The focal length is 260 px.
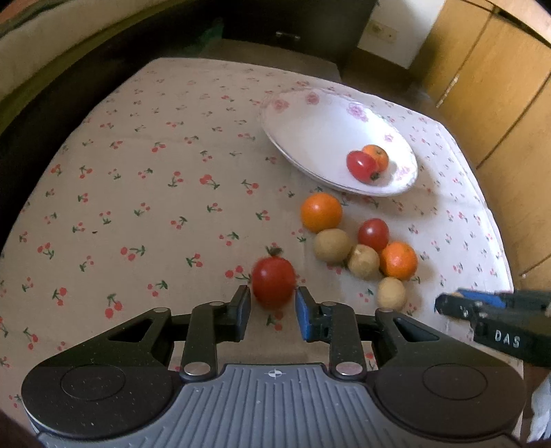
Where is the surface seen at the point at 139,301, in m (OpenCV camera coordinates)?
(-0.093, 0.047, 0.156)

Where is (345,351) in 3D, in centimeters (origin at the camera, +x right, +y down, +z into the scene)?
(2.1, 3.5, 6.9)

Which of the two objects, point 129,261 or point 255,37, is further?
point 255,37

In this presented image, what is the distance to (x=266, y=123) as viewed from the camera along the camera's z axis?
0.784 ft

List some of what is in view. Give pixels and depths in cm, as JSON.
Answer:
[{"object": "red tomato", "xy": [273, 282], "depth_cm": 15.4}, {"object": "orange", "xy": [377, 157], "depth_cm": 25.6}, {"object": "floral white plate", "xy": [310, 137], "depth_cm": 28.1}]

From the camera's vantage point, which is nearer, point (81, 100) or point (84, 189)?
point (84, 189)

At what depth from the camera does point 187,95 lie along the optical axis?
0.952 ft

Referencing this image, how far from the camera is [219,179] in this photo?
227mm

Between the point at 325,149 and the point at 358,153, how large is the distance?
45 millimetres

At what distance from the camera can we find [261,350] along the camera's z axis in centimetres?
16.1

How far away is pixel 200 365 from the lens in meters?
0.062

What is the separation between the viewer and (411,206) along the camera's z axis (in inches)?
10.64

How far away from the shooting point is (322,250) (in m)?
0.193

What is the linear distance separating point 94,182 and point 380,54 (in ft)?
5.064

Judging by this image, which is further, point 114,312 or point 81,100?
point 81,100

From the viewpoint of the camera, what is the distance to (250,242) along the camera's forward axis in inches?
7.95

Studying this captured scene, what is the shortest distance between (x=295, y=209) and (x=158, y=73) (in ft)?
1.025

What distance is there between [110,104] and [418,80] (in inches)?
57.12
